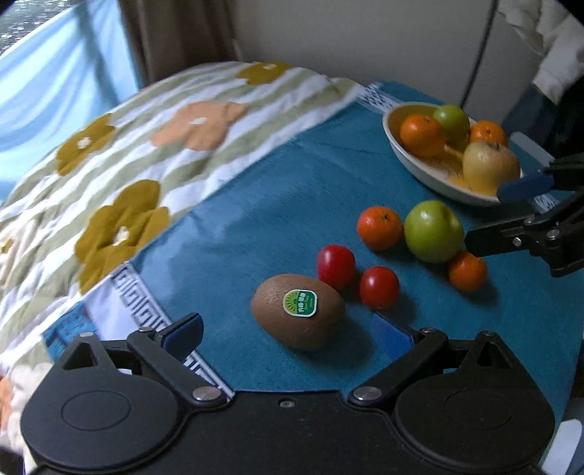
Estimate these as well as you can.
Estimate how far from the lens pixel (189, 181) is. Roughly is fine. 57 cm.
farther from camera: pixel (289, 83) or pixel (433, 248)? Pixel (289, 83).
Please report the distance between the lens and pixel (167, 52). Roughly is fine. 94 cm.
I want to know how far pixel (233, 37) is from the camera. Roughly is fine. 107 cm.
